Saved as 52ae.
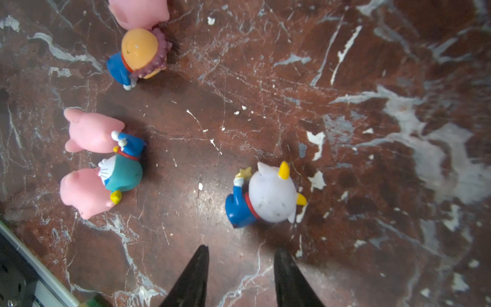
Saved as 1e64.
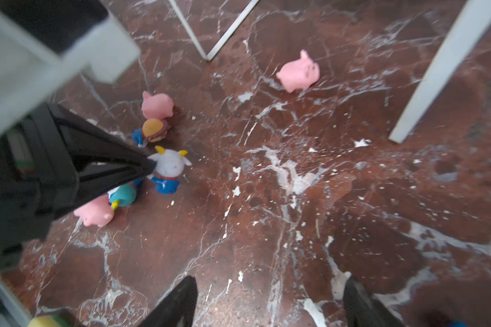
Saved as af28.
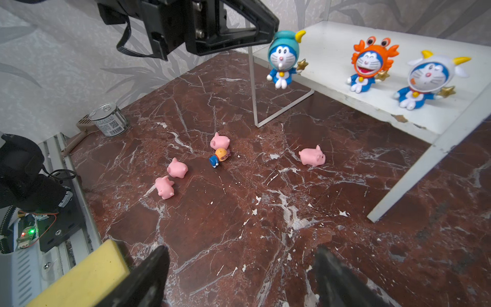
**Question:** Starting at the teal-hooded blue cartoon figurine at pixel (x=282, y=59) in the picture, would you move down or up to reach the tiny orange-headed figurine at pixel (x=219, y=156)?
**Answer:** down

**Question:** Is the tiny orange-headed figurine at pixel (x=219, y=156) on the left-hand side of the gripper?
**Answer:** yes

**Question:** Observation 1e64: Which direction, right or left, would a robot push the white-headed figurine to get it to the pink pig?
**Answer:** right

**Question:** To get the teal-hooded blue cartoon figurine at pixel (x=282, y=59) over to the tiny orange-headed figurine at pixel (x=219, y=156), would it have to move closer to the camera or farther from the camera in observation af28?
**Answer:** farther

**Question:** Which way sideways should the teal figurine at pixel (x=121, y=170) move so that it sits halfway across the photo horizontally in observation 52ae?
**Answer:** right

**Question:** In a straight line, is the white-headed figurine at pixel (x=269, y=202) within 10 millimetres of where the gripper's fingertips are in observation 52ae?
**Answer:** no

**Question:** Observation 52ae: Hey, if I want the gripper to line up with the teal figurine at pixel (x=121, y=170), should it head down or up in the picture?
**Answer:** up

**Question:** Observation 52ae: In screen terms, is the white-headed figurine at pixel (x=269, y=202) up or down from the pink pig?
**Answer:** down

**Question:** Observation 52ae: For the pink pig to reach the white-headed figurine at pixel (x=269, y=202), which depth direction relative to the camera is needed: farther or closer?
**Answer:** closer

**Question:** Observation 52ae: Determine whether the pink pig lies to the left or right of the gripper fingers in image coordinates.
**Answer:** left

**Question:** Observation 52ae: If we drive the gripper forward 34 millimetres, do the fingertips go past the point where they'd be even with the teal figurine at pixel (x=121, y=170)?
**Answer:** no

